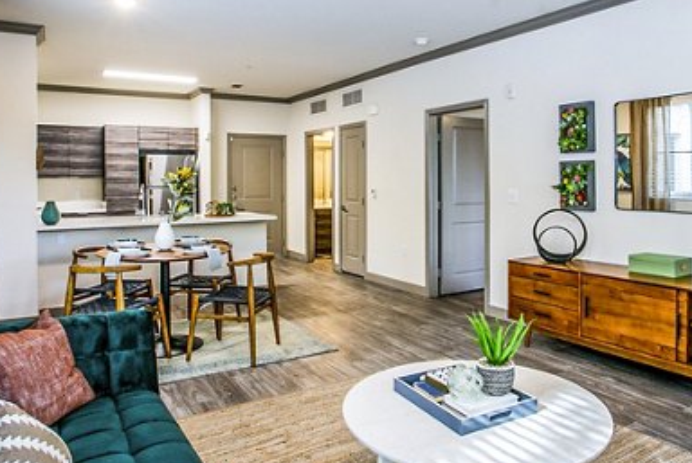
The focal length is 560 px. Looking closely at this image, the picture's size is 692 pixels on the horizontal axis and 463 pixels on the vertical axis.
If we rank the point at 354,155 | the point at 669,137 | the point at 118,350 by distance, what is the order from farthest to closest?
the point at 354,155, the point at 669,137, the point at 118,350

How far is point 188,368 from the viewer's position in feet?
13.5

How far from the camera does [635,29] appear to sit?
396 cm

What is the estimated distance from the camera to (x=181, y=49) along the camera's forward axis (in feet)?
19.4

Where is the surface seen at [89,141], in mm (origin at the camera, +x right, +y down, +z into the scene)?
(-3731, -1333, 8263)

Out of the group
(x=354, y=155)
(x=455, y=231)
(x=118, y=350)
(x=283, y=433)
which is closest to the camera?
(x=118, y=350)

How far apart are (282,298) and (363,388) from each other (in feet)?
13.4

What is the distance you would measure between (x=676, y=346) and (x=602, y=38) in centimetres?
235

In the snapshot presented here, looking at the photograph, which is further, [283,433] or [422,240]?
[422,240]

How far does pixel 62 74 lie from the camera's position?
24.1ft

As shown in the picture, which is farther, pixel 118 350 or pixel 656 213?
pixel 656 213

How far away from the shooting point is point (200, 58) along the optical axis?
20.9 ft

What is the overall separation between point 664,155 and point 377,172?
3.76 metres

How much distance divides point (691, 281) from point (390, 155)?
3908 mm

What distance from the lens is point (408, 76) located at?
6.38 m

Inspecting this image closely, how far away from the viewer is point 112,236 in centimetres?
573

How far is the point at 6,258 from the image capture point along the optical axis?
4.99 metres

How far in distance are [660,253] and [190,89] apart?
6.80 m

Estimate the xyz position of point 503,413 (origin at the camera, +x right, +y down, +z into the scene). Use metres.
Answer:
(0.57, 0.65, 2.05)

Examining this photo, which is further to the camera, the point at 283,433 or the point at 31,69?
the point at 31,69

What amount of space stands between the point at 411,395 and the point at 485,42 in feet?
13.2

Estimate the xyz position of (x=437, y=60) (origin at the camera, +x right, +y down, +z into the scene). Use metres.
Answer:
(0.99, -1.86, 5.90)

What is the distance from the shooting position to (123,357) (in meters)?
2.60
